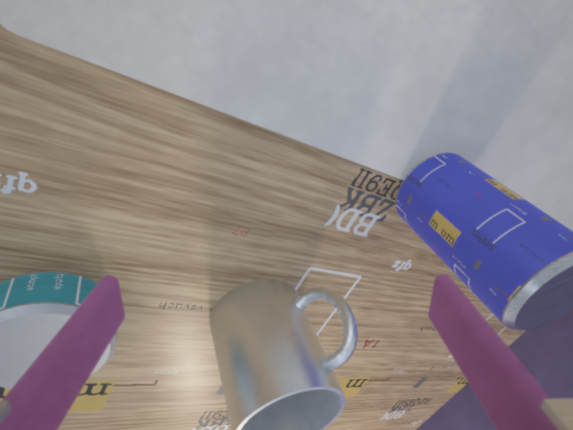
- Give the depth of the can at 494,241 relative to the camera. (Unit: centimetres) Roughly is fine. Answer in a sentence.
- The can at 494,241 lies at roughly 22 centimetres from the camera.
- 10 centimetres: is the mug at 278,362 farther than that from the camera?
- yes
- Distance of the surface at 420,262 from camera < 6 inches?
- no
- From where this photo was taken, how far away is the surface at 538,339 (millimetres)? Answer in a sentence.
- The range from the camera to the surface at 538,339 is 664 millimetres.
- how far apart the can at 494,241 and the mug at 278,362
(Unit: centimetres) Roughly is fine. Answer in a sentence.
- A straight line from the can at 494,241 to the mug at 278,362 would be 15 centimetres long.
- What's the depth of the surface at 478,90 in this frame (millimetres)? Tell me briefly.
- The surface at 478,90 sits 265 millimetres from the camera.
